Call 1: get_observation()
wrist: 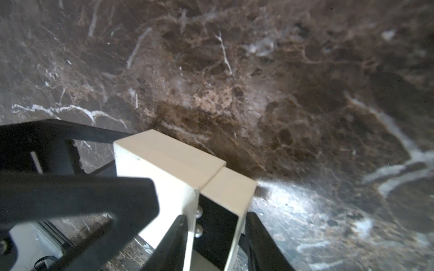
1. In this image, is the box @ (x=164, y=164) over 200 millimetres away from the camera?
No
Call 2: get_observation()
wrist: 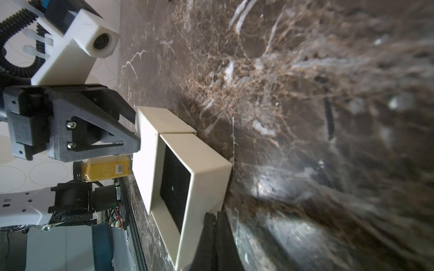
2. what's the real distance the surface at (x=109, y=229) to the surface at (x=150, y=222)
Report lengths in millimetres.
660 millimetres
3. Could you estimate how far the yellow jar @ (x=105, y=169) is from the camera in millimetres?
348 millimetres
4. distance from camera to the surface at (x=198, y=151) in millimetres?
112 millimetres
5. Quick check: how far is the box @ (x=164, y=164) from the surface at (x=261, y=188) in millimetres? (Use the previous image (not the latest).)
73 millimetres
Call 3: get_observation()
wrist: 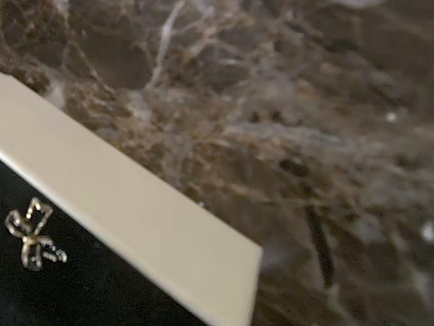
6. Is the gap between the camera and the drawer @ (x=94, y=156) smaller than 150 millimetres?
Yes
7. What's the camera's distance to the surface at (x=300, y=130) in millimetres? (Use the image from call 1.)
94 millimetres
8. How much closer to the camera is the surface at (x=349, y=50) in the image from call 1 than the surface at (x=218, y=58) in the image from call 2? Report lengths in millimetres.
43 millimetres
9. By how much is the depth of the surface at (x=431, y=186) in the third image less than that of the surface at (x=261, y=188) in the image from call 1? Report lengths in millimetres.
23 millimetres
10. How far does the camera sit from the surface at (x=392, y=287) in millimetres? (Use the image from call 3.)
100 millimetres
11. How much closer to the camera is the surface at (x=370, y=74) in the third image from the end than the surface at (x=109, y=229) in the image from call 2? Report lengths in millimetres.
641 millimetres
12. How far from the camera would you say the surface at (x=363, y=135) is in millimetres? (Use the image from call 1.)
82 millimetres
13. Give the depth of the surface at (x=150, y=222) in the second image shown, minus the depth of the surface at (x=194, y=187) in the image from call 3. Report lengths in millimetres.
161 millimetres
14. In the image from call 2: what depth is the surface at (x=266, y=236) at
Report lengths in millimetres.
88 millimetres
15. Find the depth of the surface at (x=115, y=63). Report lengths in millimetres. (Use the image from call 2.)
569 millimetres
